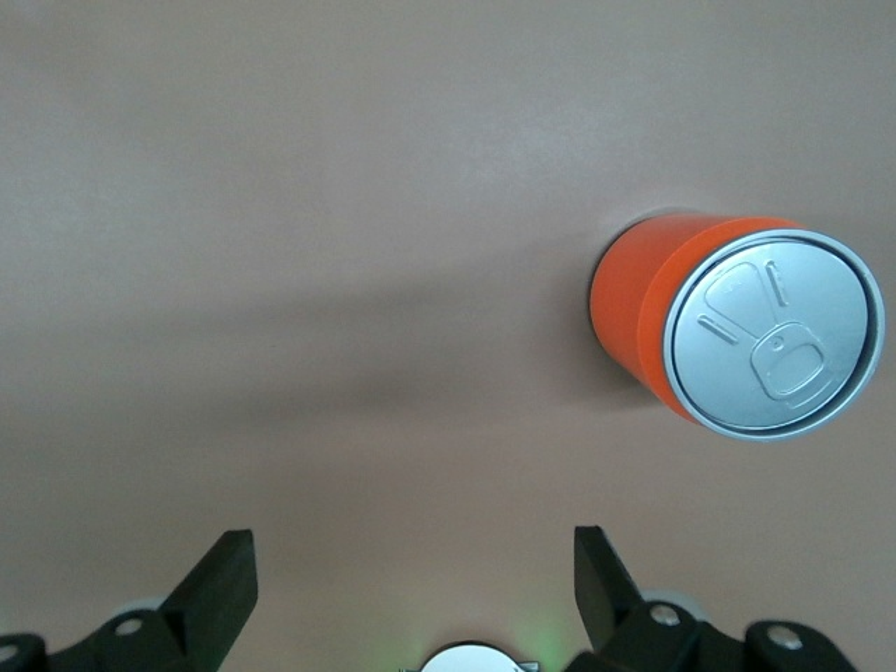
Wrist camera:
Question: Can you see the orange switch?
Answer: No.

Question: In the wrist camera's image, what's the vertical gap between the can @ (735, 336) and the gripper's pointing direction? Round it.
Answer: Up: 0.03 m.

